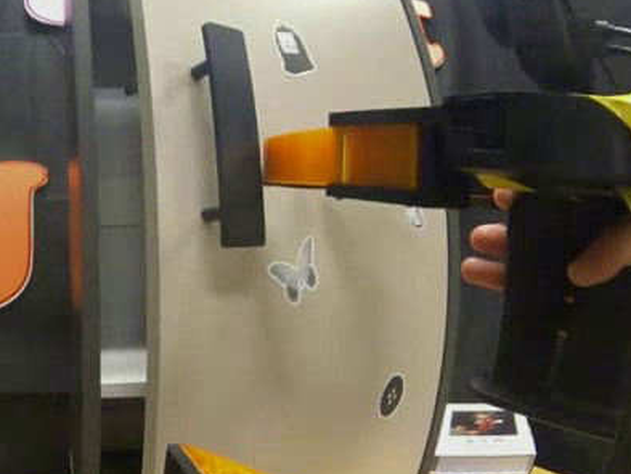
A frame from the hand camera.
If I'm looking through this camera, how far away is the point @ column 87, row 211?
roughly 35.7 cm

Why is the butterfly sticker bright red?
It isn't red; the butterfly sticker is grey and white.

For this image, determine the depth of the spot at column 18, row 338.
roughly 66.0 cm

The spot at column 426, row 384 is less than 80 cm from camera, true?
yes

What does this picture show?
A hand holds a black gripper with orange tips up to the dark handle of a pale door decorated with stickers.

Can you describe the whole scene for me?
A light beige door with a black bar handle and a few stickers fills the middle of the view, with a shelved opening on its left. A person's hand grips a black device from the right, its orange tip reaching the handle. Dark surfaces with orange cutout shapes surround the door, and a white box-like item with a picture on it sits at the lower right.

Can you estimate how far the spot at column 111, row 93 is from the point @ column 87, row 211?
roughly 11.1 cm

